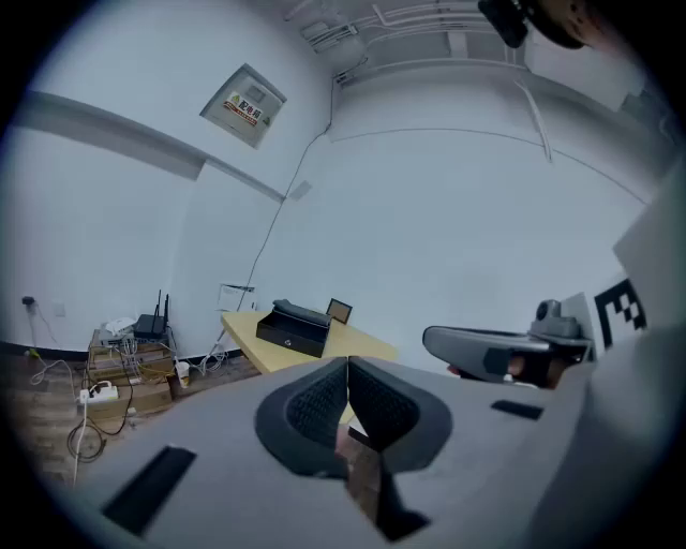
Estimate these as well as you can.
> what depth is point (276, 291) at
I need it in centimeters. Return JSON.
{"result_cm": 126.6}
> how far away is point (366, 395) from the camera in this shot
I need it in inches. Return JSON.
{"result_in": 3.3}
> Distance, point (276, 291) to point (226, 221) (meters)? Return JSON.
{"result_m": 0.649}
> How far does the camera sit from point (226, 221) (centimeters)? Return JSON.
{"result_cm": 94.6}
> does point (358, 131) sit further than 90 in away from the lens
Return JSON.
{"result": false}
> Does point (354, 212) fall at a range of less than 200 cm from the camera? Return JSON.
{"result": true}
